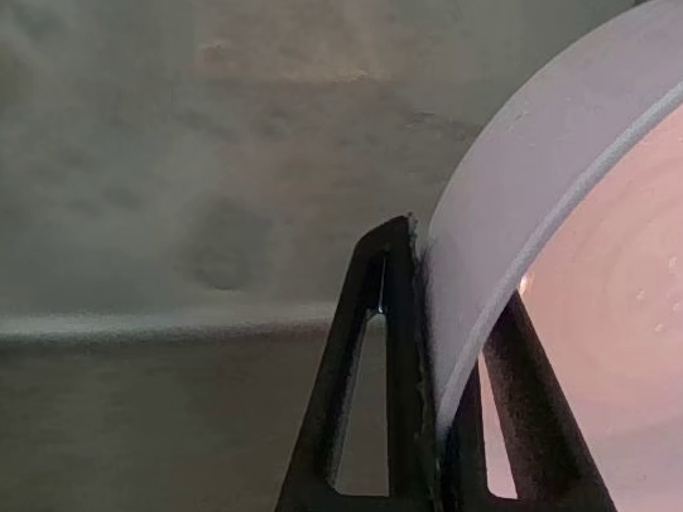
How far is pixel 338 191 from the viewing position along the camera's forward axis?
0.399 metres

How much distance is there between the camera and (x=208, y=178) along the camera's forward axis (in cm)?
38.3

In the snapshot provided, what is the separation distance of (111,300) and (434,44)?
0.194 m

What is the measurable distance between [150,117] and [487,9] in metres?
0.165

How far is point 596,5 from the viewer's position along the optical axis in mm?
406

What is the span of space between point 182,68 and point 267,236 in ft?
0.284

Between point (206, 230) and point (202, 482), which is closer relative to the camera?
point (202, 482)

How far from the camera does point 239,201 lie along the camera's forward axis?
0.389m

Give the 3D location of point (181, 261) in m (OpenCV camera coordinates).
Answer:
(-0.076, 0.003, 0.390)

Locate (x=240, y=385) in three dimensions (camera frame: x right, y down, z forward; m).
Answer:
(-0.044, 0.057, 0.359)

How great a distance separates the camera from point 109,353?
1.220ft

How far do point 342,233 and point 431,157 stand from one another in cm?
5.8

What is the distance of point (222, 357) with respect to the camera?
37.8 centimetres

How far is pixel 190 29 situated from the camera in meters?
0.363

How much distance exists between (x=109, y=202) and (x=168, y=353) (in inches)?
2.93

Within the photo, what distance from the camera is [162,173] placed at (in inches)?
14.87

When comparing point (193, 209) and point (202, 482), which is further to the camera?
point (193, 209)

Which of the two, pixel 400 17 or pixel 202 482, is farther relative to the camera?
pixel 400 17

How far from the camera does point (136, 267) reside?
1.266 feet

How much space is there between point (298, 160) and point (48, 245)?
12.1cm

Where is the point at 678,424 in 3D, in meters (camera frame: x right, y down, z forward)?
(0.083, 0.042, 0.202)
